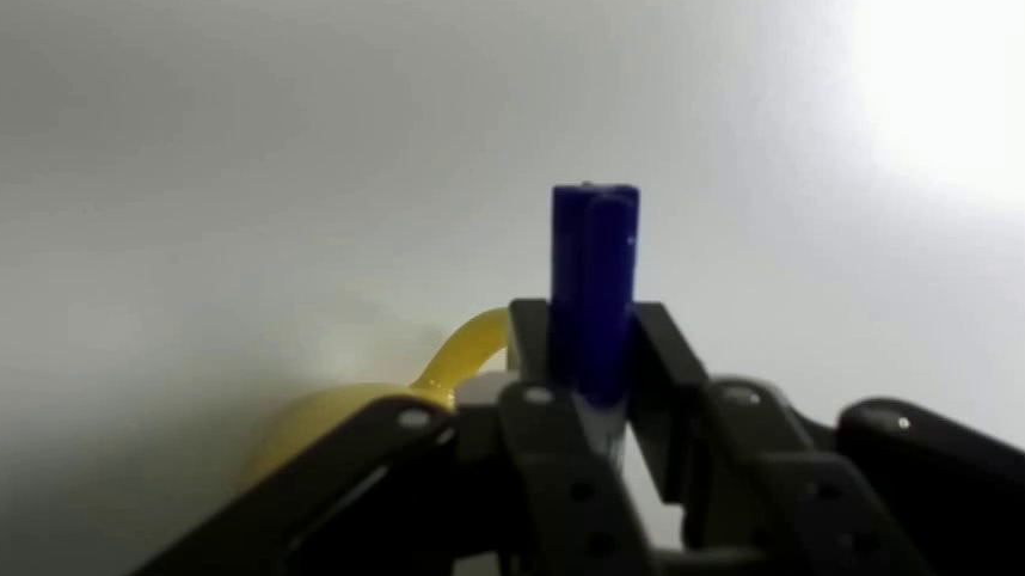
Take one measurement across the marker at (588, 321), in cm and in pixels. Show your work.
Physical size ≈ 1.3 cm
Edge pixels: (550, 320), (629, 323)
Size in pixels = sqrt((629 - 550)^2 + (323 - 320)^2) = 79 px
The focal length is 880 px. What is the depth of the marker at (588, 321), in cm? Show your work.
Distance from the camera = focal length * physical size / size in pixels = 880 * 1.3 / 79 = 14.5 cm
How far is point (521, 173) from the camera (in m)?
0.318
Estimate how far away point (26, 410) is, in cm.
24.9
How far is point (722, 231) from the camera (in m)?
0.365
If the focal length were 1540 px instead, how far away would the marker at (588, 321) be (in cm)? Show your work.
Distance from the camera = focal length * physical size / size in pixels = 1540 * 1.3 / 79 = 25.3 cm
